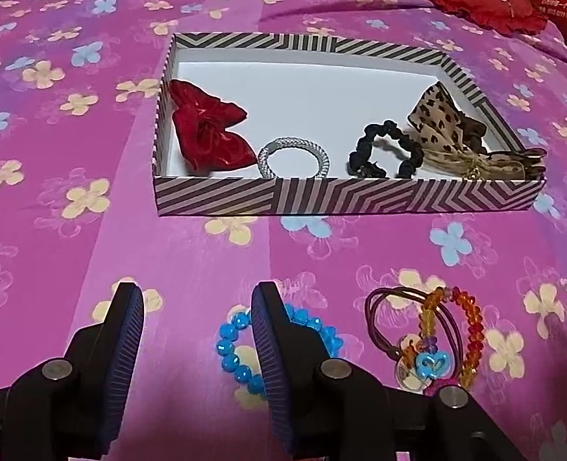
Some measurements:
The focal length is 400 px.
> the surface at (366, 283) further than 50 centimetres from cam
No
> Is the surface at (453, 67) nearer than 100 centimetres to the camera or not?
Yes
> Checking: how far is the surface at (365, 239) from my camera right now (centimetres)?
27.8
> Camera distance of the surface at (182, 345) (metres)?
0.210
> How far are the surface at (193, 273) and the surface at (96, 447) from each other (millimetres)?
179
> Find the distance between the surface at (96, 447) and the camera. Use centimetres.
6.3
